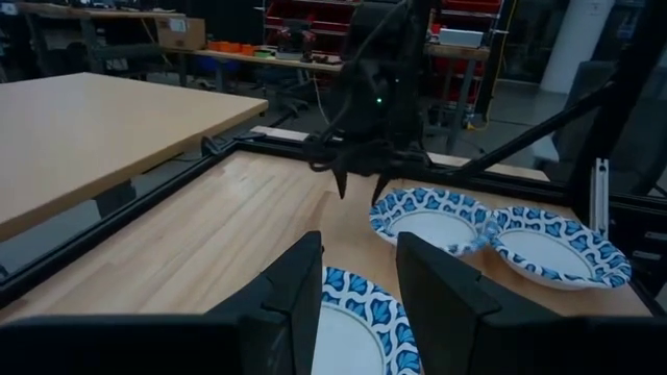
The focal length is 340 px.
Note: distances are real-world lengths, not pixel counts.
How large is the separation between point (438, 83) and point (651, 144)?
1.99 metres

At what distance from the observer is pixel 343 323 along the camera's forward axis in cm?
36.0

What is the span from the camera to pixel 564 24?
410.9 centimetres

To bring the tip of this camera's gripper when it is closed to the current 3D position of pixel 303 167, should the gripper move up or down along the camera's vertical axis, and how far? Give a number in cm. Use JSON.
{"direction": "up", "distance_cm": 7.1}

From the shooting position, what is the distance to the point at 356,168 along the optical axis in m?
0.44

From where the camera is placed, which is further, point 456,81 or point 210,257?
point 456,81

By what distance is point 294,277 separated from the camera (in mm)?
73

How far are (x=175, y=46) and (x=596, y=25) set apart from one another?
457.0cm

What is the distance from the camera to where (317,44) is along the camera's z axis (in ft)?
10.16

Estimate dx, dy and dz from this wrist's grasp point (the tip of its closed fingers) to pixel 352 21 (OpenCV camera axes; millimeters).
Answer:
(10, -225, 297)

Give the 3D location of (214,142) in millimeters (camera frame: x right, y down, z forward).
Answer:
(-267, -107, 739)

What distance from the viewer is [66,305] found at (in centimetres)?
37.2

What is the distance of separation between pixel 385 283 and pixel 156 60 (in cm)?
394.8

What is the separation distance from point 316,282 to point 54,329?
0.06 meters

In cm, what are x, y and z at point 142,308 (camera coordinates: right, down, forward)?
(-21.6, 13.2, 37.4)

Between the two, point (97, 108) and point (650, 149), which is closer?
point (97, 108)

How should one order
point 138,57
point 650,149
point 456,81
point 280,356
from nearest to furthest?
point 280,356, point 650,149, point 456,81, point 138,57

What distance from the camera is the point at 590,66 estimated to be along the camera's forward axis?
133.8 centimetres

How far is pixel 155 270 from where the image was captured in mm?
430

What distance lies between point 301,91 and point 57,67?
2298mm

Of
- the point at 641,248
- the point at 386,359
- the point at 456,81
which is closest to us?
the point at 386,359

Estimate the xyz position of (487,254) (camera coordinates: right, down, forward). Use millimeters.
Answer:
(228, 96, 506)

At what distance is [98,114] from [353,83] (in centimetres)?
78.4

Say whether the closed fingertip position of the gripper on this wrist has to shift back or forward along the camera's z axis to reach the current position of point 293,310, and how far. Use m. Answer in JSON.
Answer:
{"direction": "back", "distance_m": 0.049}

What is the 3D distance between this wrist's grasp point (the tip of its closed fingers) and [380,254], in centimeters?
39.0

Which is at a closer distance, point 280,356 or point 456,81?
point 280,356

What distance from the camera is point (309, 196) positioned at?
624 mm
